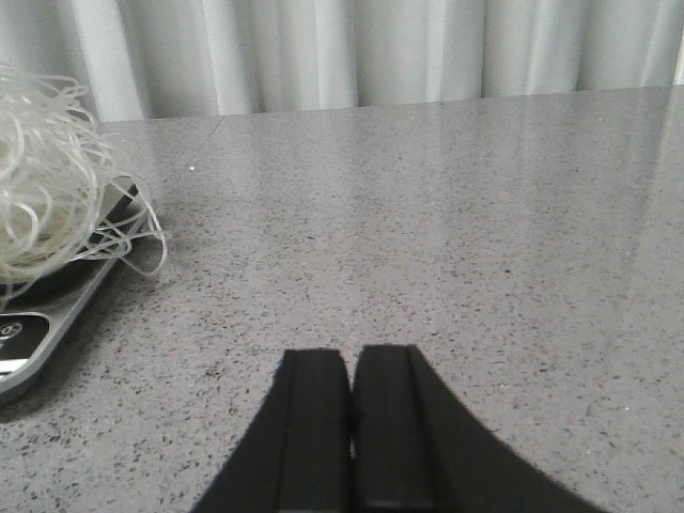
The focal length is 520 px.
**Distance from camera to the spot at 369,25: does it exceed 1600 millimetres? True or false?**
False

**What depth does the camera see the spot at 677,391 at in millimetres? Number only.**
217

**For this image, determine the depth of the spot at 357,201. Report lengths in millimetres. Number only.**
407

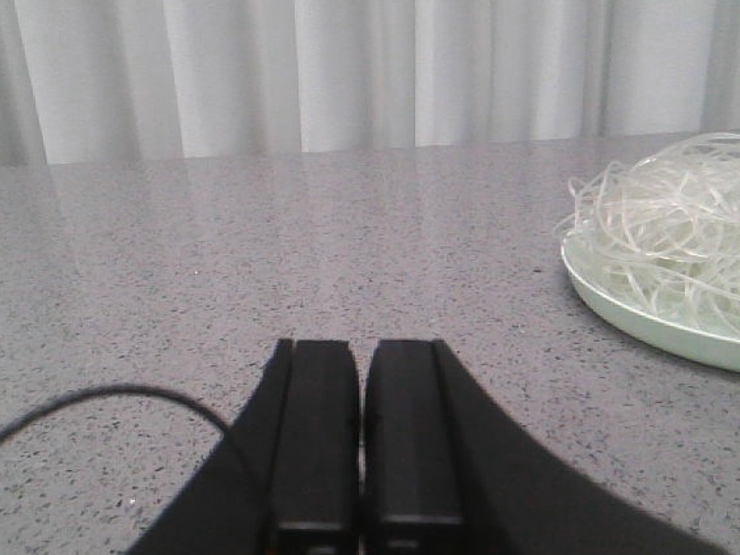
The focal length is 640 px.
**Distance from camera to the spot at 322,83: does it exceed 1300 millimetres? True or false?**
False

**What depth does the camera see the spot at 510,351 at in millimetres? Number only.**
305

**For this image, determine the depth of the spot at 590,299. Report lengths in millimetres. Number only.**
323

